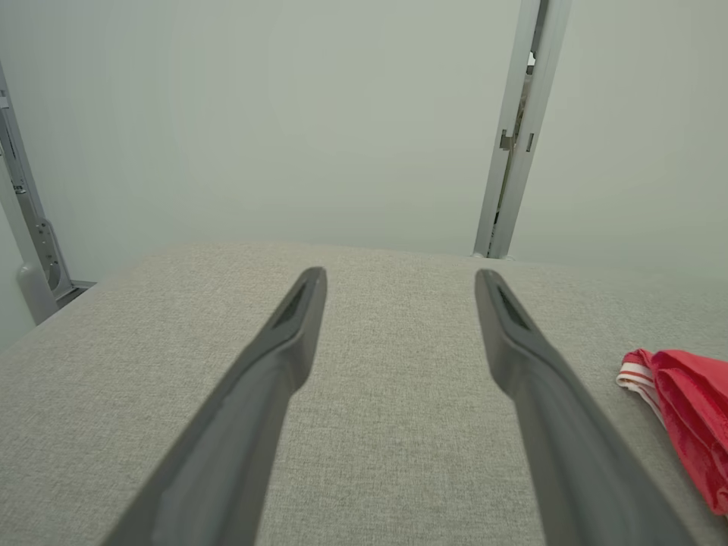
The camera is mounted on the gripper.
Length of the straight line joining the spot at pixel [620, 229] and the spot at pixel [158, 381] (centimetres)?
Somewhere around 85.4cm.
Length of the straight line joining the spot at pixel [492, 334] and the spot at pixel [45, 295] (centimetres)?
Somewhere around 88.0cm.
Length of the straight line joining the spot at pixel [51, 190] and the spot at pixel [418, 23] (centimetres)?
Somewhere around 85.7cm.
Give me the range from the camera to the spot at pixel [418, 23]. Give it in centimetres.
Approximately 60.6cm.
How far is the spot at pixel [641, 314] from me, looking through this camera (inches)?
Approximately 14.6in.
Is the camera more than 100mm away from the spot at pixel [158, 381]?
yes
